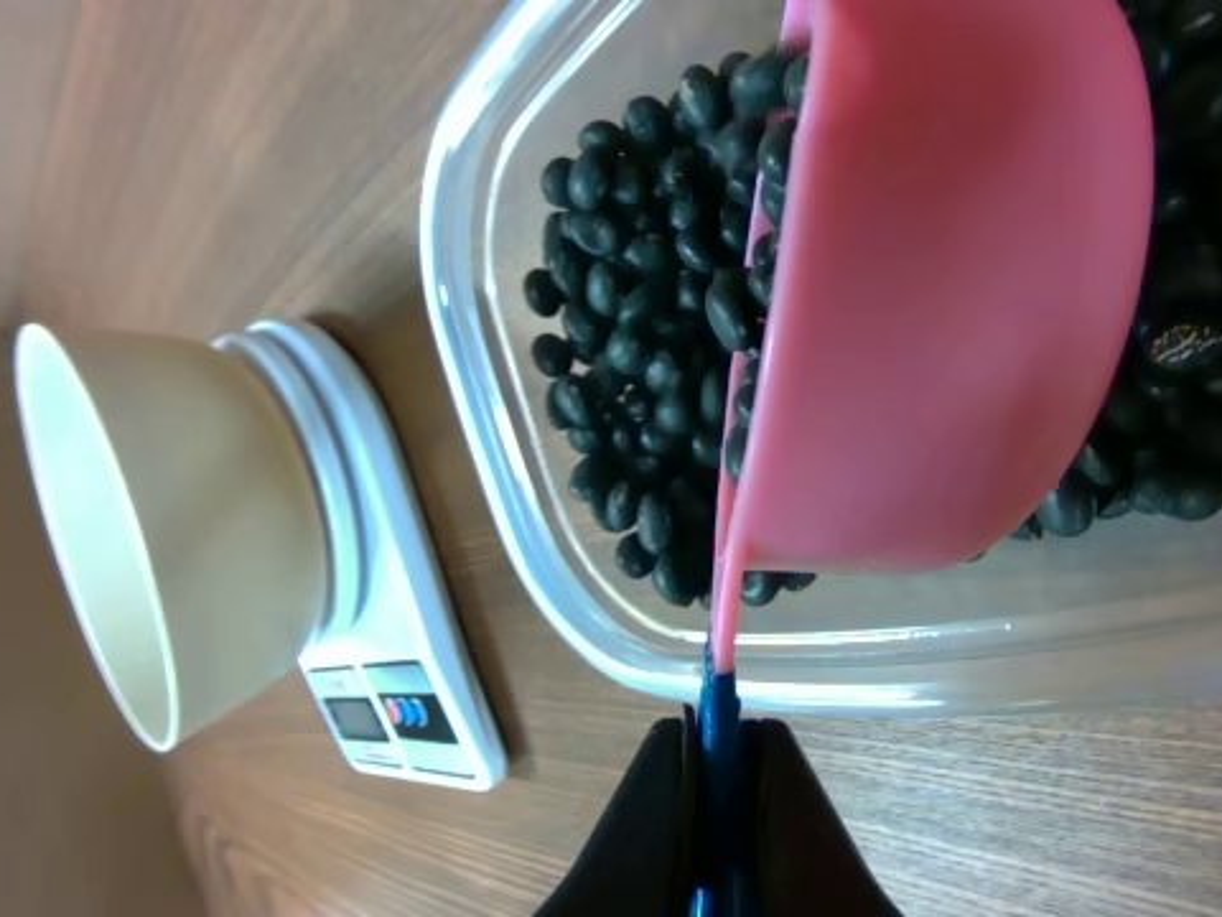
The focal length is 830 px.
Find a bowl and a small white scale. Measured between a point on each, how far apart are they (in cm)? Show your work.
Bowl: at (1200, 640), depth ≈ 8.5 cm
Small white scale: at (385, 663), depth ≈ 35.5 cm
Difference across the image ≈ 20.8 cm
Depth difference = 35.5 - 8.5 = 27.0 cm
Distance = sqrt(difference across the image^2 + depth difference^2) = sqrt(20.8^2 + 27.0^2) = 34.1 cm
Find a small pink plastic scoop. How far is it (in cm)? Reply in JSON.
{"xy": [968, 212], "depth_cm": 7.7}
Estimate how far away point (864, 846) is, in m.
0.225
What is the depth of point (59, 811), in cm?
86.8
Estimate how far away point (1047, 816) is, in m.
0.185
